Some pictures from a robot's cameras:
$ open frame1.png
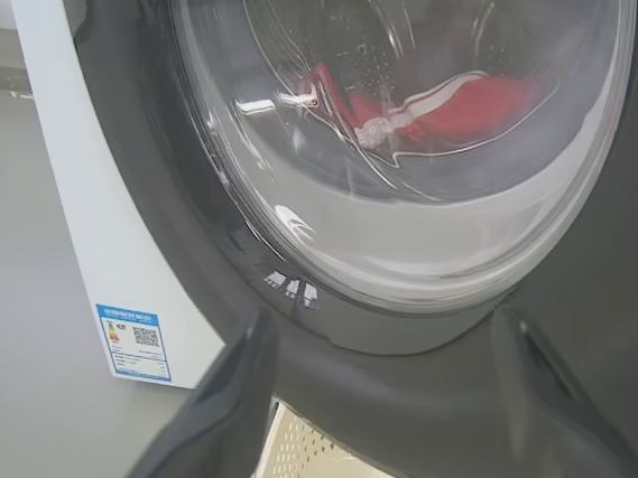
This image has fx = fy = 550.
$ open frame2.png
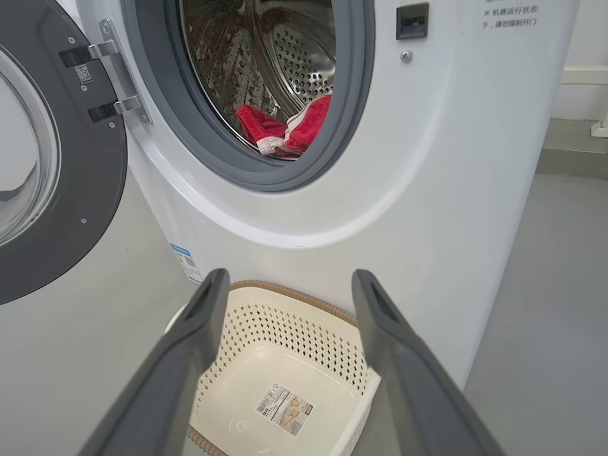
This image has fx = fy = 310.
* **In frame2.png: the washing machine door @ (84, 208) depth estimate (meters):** 0.449
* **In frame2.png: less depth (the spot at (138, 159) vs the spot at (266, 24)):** spot at (138, 159)
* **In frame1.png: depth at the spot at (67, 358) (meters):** 0.675
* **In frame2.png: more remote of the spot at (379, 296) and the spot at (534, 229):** spot at (534, 229)
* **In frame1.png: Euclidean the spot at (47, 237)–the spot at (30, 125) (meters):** 0.371
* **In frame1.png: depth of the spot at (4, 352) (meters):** 0.674
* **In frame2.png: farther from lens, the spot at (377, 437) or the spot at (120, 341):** spot at (120, 341)
